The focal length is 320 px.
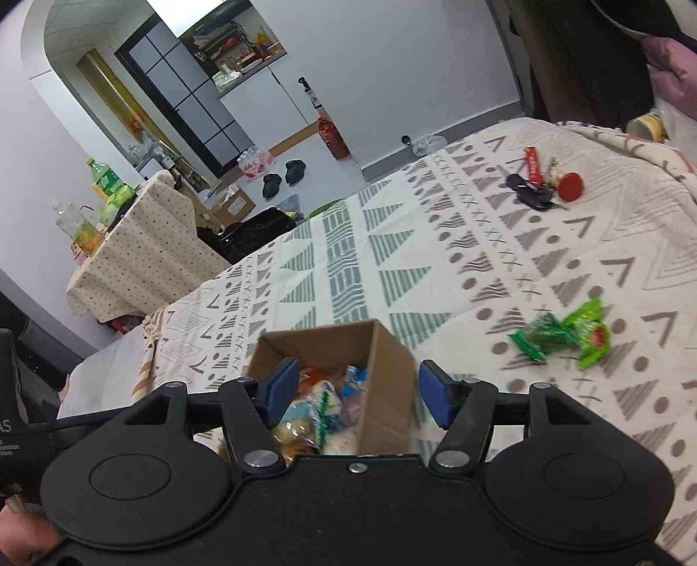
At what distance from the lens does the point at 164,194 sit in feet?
3.001

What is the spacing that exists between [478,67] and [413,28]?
0.363 metres

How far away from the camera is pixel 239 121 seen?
2.363m

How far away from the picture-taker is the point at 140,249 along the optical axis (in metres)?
0.823

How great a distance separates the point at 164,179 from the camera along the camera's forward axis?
3.132 ft

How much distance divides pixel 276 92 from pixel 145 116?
155.7 cm

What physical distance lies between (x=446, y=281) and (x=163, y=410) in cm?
36.2

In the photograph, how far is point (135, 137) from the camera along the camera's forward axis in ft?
8.124

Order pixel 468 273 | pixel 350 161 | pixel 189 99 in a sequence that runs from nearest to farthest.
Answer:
pixel 468 273
pixel 350 161
pixel 189 99

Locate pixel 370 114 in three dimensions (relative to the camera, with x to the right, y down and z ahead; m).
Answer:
(0.063, -0.819, 1.396)

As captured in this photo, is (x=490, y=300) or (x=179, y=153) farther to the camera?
(x=179, y=153)

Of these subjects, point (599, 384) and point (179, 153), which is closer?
point (599, 384)

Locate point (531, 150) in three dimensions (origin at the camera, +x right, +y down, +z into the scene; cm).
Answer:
(27.5, -21.4, 42.9)

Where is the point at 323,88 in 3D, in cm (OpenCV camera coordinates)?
(-15.7, -90.7, 128.5)

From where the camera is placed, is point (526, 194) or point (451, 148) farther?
point (451, 148)

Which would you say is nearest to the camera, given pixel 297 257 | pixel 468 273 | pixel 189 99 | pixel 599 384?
pixel 599 384

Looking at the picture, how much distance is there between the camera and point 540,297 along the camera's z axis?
31.6 centimetres

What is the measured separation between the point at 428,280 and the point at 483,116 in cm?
138.1

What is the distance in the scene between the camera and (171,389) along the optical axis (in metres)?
0.080

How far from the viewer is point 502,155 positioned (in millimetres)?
482

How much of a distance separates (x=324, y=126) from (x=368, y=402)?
6.095 ft

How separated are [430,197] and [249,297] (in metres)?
0.387

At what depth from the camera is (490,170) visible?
1.545 feet
